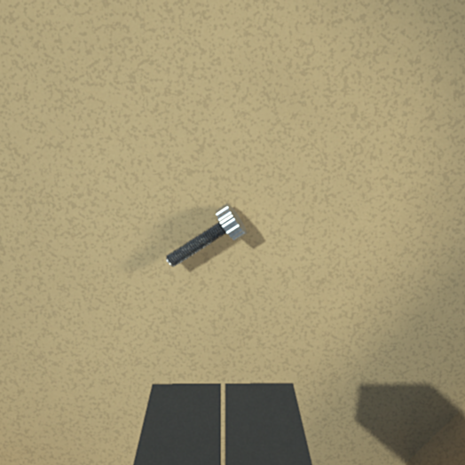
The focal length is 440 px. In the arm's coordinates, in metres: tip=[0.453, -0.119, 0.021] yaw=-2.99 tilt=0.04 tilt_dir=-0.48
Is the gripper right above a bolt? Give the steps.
Bolt: at (226, 224)
Going straight down, the gripper lands at: (230, 264)
Offset right in the picture ≈ -0.001 m
Offset up in the picture ≈ 0.017 m
Picture right, in the arm's axes = (cos(yaw), sin(yaw)) = (cos(-2.99), sin(-2.99)) = (-0.989, -0.151)
Picture up, in the arm's axes = (-sin(yaw), cos(yaw)) = (0.151, -0.989)
Move = offset right × picture right + offset up × picture up = -0.001 × (-0.989, -0.151) + 0.017 × (0.151, -0.989) = (0.004, -0.017) m
Goal = tip + move = (0.453, -0.119) + (0.004, -0.017) = (0.457, -0.136) m
Distance to move = √(0.004² + (-0.017)²) = 0.017 m
Lined up (within 0.02 m)? 0.017 < 0.02, so yes
